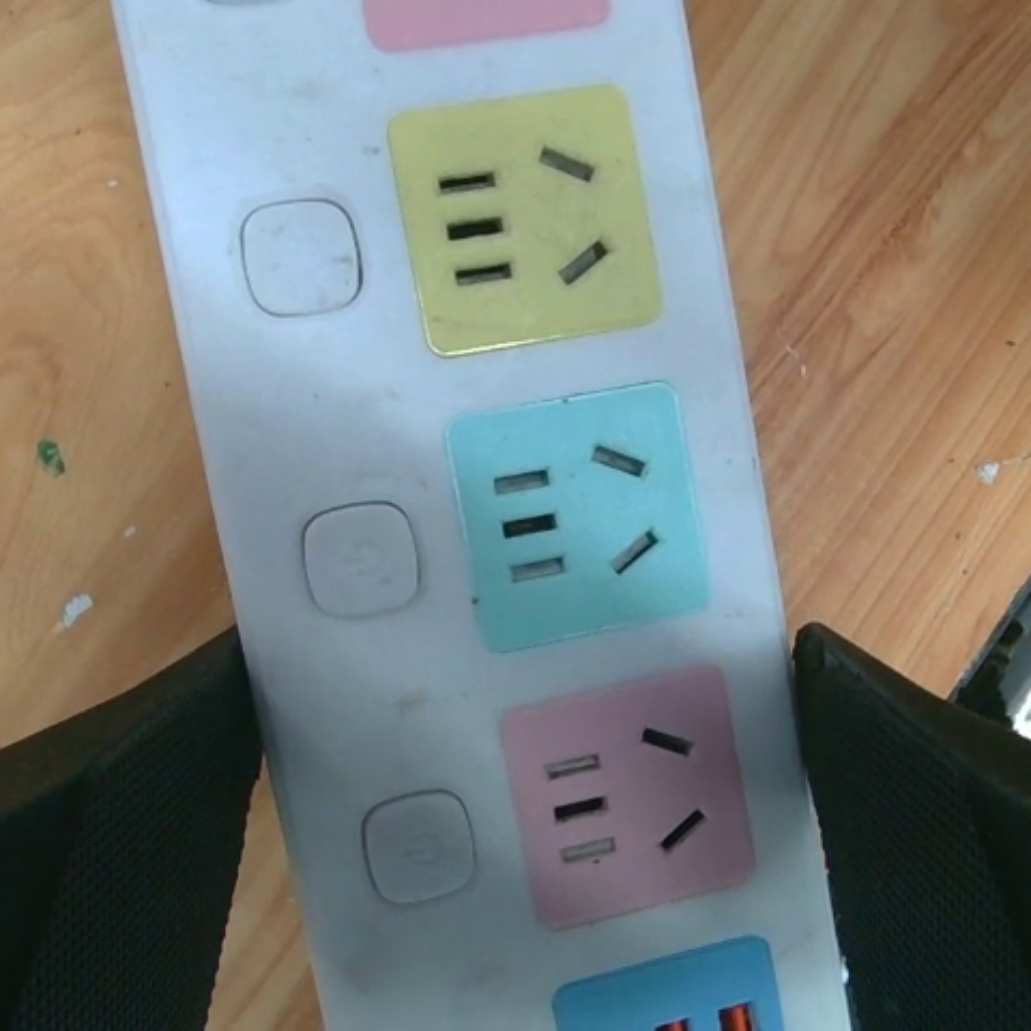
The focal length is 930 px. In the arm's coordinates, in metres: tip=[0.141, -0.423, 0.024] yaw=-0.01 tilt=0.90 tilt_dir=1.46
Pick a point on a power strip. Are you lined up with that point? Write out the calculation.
Power strip: pixel (434, 192)
Where the gripper would land if it went straight down: (538, 640)
Error right in the image ~ -0.018 m
Error up in the image ~ 0.063 m
Image right, in the arm's axes = (cos(yaw), sin(yaw)) = (cos(-0.01), sin(-0.01)) = (1.000, -0.010)
Image up, in the arm's axes = (-sin(yaw), cos(yaw)) = (0.010, 1.000)
Move = error right * image right + error up * image up = -0.018 * (1.000, -0.010) + 0.063 * (0.010, 1.000) = (-0.017, 0.063) m
Target = tip + move = (0.141, -0.423) + (-0.017, 0.063) = (0.124, -0.360) m
Length of the move = sqrt((-0.017)**2 + 0.063**2) = 0.065 m
Lined up (within 0.02 m)? 0.065 >= 0.02, so no
